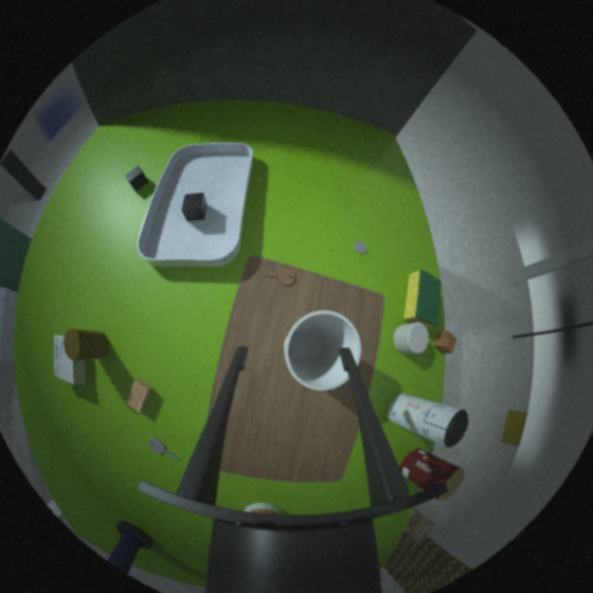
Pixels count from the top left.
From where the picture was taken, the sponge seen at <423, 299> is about 29.0 cm away.
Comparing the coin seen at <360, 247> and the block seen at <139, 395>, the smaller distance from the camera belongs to the block.
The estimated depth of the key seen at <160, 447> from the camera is 19.3 cm.
